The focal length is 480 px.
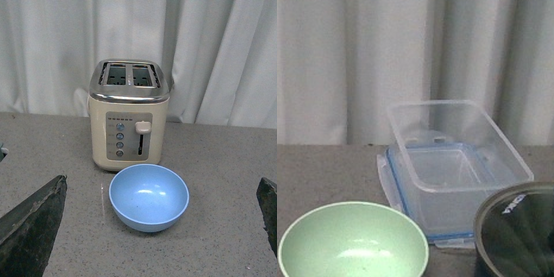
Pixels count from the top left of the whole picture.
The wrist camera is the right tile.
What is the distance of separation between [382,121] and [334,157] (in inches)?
3.50

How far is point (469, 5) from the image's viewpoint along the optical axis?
657mm

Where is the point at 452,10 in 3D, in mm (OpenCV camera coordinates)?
(49, -176, 670)

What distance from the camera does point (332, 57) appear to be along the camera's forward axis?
25.53 inches

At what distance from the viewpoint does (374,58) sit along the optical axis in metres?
0.666

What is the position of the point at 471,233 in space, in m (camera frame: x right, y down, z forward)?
(0.060, 0.104, 0.521)

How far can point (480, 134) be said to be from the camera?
2.263 ft

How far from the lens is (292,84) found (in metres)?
0.644

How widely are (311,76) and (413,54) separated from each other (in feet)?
0.470

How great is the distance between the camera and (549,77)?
0.712 metres

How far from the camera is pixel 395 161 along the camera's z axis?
1.995ft

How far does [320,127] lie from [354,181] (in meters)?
0.113

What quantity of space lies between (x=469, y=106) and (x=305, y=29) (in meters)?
0.258

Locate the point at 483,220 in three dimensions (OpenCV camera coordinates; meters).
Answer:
(0.057, 0.070, 0.411)

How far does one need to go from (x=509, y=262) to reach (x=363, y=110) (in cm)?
39.0

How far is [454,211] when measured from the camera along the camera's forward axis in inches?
19.76

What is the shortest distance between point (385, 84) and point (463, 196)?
0.253 m

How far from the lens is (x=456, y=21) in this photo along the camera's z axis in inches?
26.55
